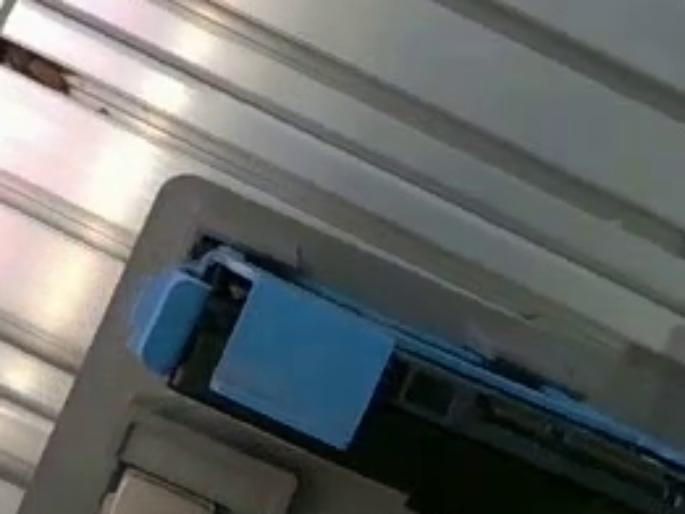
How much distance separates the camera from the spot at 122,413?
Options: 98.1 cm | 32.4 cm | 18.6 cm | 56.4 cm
32.4 cm
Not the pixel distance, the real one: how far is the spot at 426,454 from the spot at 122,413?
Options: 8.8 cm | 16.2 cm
16.2 cm
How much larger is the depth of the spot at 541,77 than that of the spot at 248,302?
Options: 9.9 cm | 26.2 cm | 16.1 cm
16.1 cm
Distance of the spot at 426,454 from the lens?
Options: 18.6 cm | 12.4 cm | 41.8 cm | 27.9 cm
18.6 cm
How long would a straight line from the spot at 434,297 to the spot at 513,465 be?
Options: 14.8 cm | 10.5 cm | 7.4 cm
14.8 cm
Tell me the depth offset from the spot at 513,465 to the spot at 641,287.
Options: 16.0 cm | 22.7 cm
16.0 cm
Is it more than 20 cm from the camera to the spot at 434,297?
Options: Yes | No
Yes
